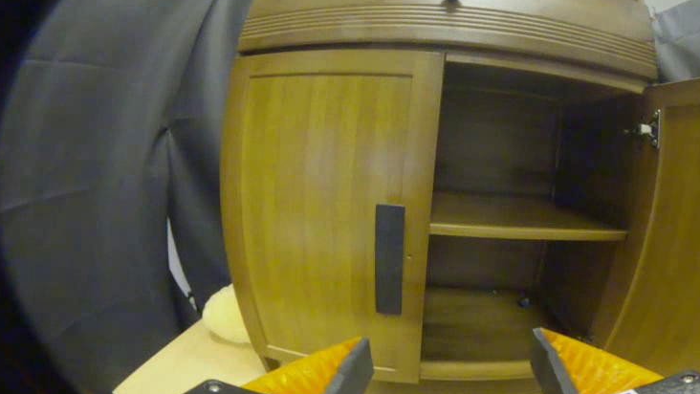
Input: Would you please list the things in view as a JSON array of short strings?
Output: ["wooden cabinet", "closed cabinet door", "open cabinet door", "dark vertical handle", "shelf", "metal hinge", "dark grey curtain", "pale yellow rounded object", "orange and dark gripper fingers"]
Input: From where this photo was taken, how far away is point x=567, y=33?
Output: ~13.7 centimeters.
Input: How far does point x=370, y=245 lie from the point of view of this shot?
Output: ~20.1 centimeters.
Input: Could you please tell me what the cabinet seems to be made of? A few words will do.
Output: Wood, or a wood-look material
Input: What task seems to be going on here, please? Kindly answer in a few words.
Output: Opening or closing a cabinet
Input: Compute the depth of the wooden shoe cabinet near x=449, y=21 in camera coordinates.
Output: ~15.5 centimeters.
Input: Quick one: depth of the dark vertical handle near x=389, y=259?
Output: ~19.9 centimeters.
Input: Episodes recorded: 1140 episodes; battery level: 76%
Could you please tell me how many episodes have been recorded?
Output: 1140 episodes have been recorded.
